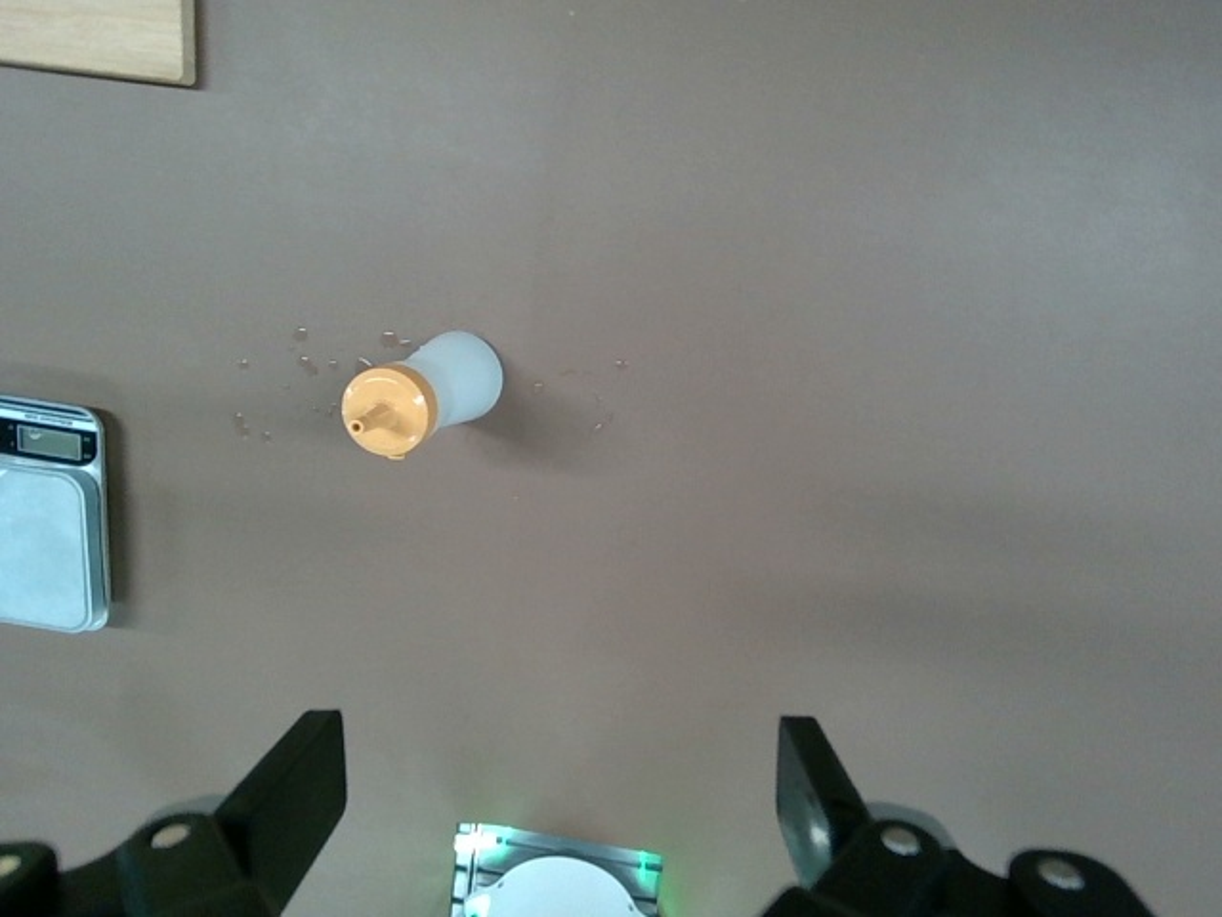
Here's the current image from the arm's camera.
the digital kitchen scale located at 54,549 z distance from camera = 617 millimetres
